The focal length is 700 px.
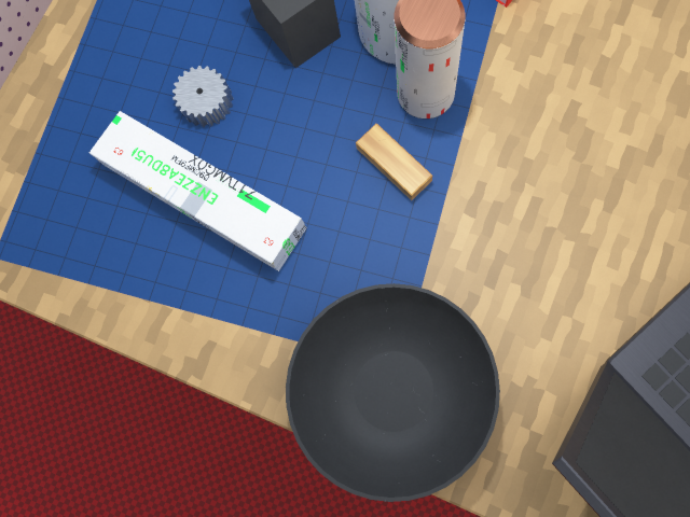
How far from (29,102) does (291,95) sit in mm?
248

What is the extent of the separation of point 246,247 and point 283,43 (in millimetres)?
192

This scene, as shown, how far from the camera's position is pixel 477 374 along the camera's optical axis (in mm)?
557

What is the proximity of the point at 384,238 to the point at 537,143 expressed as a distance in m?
0.16

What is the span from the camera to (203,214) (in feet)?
1.97

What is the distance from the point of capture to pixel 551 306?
0.59m

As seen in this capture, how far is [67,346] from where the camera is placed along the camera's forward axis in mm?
1276

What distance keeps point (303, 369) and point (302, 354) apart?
1.3 cm

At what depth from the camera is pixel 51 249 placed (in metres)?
0.64

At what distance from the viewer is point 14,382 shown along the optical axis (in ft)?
4.17

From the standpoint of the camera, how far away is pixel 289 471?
1.19 m

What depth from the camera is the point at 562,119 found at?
24.63 inches

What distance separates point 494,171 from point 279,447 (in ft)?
2.46

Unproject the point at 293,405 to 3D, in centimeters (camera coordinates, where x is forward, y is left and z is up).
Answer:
(54.8, 4.0, -11.5)

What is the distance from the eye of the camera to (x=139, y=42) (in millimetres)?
680

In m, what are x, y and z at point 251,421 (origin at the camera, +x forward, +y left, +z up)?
(1.217, 0.160, -0.282)

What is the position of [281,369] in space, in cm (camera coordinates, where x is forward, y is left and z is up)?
(59.9, 5.3, -9.5)

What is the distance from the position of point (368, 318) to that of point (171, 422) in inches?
29.83
